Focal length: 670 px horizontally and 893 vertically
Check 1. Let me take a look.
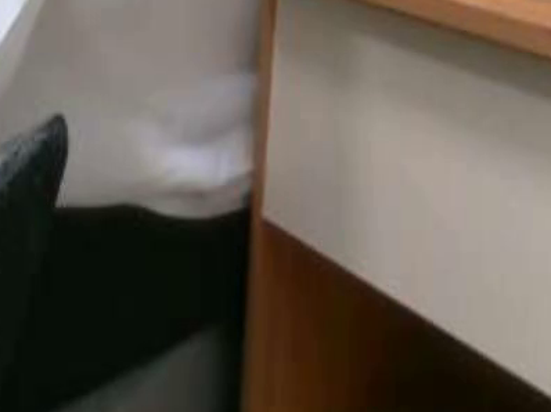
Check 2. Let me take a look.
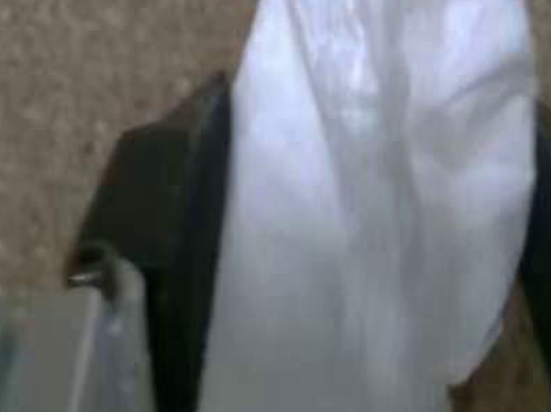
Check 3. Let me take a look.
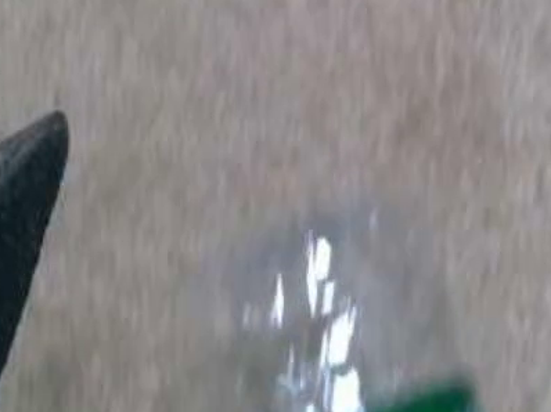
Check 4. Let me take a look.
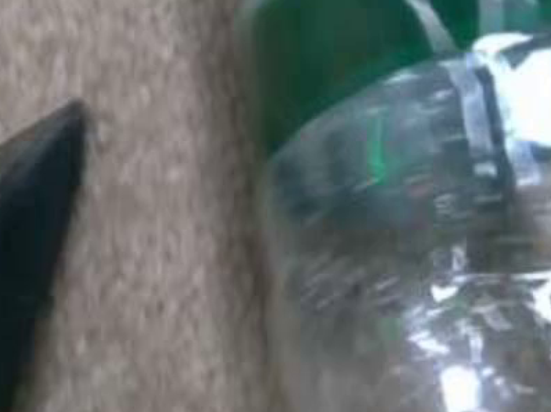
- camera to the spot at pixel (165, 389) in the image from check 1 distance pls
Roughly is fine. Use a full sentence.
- The distance between the camera and the spot at pixel (165, 389) in the image from check 1 comes out to 59 centimetres.
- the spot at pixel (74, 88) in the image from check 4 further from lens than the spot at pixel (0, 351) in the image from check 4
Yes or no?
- yes
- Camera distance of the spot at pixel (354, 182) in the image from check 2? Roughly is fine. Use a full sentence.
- The distance between the camera and the spot at pixel (354, 182) in the image from check 2 comes out to 11 centimetres.
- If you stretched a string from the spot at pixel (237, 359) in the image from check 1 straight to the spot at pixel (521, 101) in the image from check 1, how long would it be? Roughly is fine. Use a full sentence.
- The estimated distance from the spot at pixel (521, 101) in the image from check 1 to the spot at pixel (237, 359) in the image from check 1 is 35 centimetres.
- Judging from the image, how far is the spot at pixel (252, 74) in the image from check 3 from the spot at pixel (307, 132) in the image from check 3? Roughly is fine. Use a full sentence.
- The 3D distance between the spot at pixel (252, 74) in the image from check 3 and the spot at pixel (307, 132) in the image from check 3 comes to 2 centimetres.
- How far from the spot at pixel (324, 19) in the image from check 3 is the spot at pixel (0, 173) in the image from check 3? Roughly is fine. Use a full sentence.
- Between the spot at pixel (0, 173) in the image from check 3 and the spot at pixel (324, 19) in the image from check 3, the distance is 15 centimetres.
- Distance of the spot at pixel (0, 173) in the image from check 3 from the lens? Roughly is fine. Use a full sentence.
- The z-distance from the camera to the spot at pixel (0, 173) in the image from check 3 is 10 centimetres.
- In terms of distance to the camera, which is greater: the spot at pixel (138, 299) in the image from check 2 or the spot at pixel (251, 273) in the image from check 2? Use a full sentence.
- Comparing the spot at pixel (251, 273) in the image from check 2 and the spot at pixel (138, 299) in the image from check 2, the more distant object is the spot at pixel (251, 273) in the image from check 2.
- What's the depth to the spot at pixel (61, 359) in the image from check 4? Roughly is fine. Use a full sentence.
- Seen from the camera, the spot at pixel (61, 359) in the image from check 4 lies at a depth of 11 centimetres.
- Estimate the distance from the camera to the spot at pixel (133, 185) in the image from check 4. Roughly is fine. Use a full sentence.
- The spot at pixel (133, 185) in the image from check 4 sits 12 centimetres from the camera.
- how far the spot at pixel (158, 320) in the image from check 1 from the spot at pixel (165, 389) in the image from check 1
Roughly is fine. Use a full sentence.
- As the crow flies, the spot at pixel (158, 320) in the image from check 1 to the spot at pixel (165, 389) in the image from check 1 is 6 centimetres.
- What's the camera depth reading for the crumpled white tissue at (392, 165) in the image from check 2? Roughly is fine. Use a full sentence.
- The camera is separated from the crumpled white tissue at (392, 165) in the image from check 2 by 11 centimetres.
